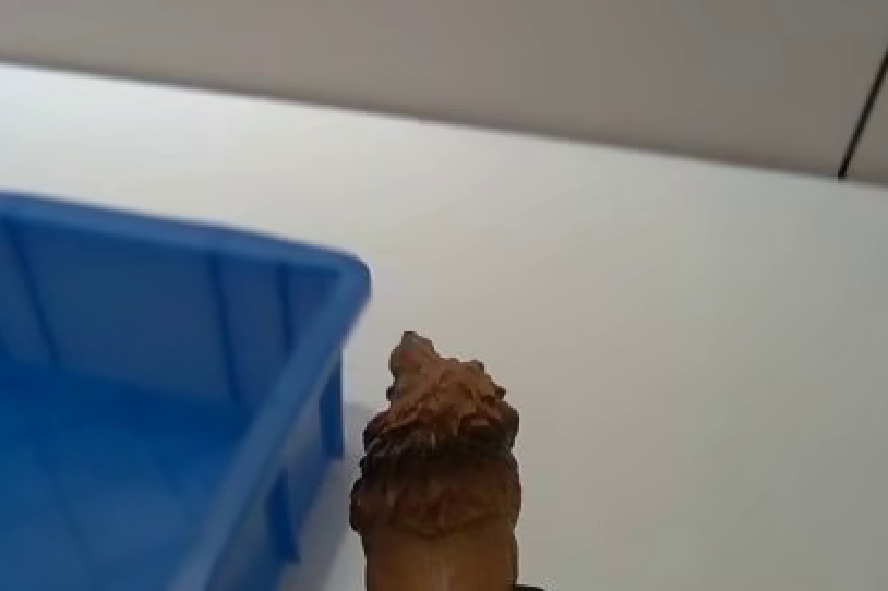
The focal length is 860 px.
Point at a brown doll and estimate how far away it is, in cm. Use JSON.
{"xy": [435, 498], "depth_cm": 16.0}
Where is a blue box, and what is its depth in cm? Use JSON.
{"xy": [33, 428], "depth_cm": 30.8}
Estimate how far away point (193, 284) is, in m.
0.29
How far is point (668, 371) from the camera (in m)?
0.35
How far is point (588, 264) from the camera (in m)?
0.41
